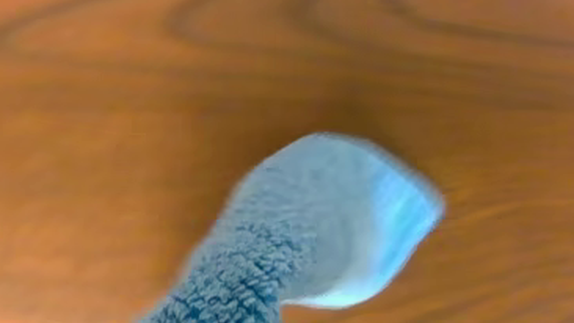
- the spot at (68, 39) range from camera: 35.5 cm.
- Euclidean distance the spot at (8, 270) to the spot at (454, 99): 34.1 cm.
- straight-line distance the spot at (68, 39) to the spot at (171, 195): 13.7 cm.
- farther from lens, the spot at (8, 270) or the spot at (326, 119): The spot at (326, 119).
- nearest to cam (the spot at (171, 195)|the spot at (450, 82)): The spot at (171, 195).
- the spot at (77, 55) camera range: 35.4 cm.
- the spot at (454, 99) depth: 40.3 cm.
